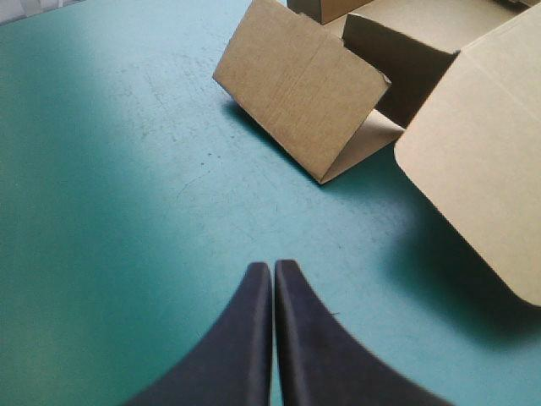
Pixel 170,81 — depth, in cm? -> Pixel 170,81 sits about 48.6 cm away.
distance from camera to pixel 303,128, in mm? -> Depth: 362 mm.
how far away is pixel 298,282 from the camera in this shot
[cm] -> Approximately 10.1 cm.
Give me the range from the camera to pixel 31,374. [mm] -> 277 mm or so.
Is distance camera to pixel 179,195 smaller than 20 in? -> yes
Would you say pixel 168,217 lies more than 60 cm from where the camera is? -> no
